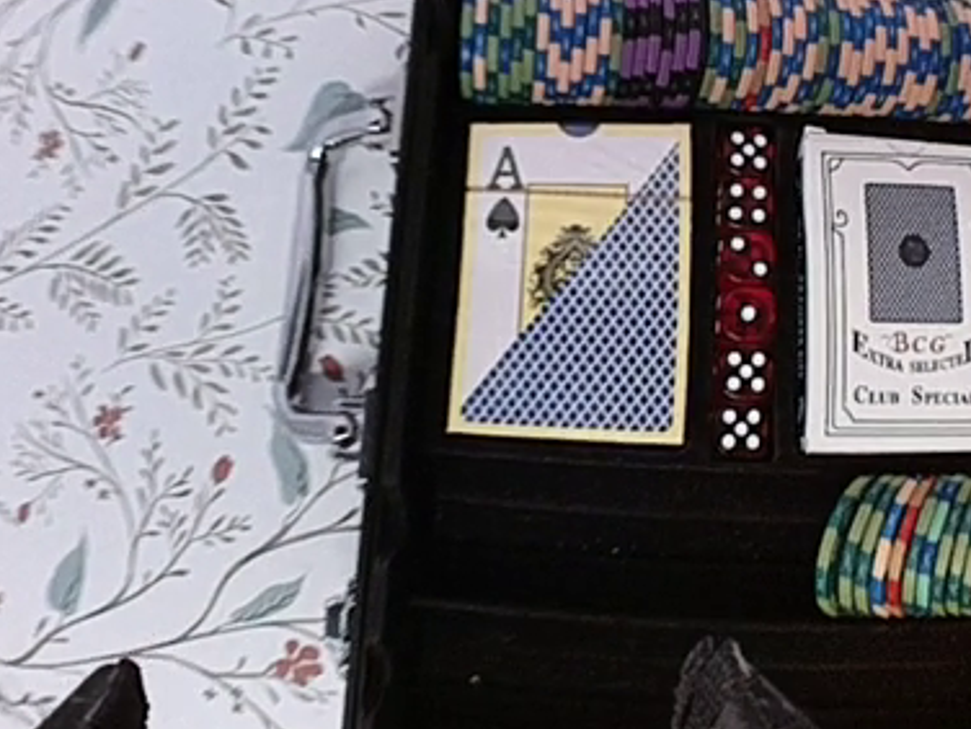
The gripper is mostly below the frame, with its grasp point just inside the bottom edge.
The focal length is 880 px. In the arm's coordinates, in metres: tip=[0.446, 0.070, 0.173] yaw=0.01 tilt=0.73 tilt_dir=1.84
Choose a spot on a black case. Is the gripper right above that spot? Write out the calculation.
Black case: at (541, 582)
Going straight down, the gripper lands at: (534, 577)
Gap right in the picture ~ 0.001 m
Gap up in the picture ~ -0.001 m
Picture right, in the arm's axes = (cos(yaw), sin(yaw)) = (cos(0.01), sin(0.01)) = (1.000, 0.010)
Picture up, in the arm's axes = (-sin(yaw), cos(yaw)) = (-0.010, 1.000)
Move = gap right * picture right + gap up * picture up = 0.001 * (1.000, 0.010) + (-0.001) * (-0.010, 1.000) = (0.001, -0.001) m
Target = tip + move = (0.446, 0.070) + (0.001, -0.001) = (0.447, 0.069) m
Length of the move = sqrt(0.001**2 + (-0.001)**2) = 0.001 m
Lined up (within 0.02 m)? 0.001 < 0.02, so yes
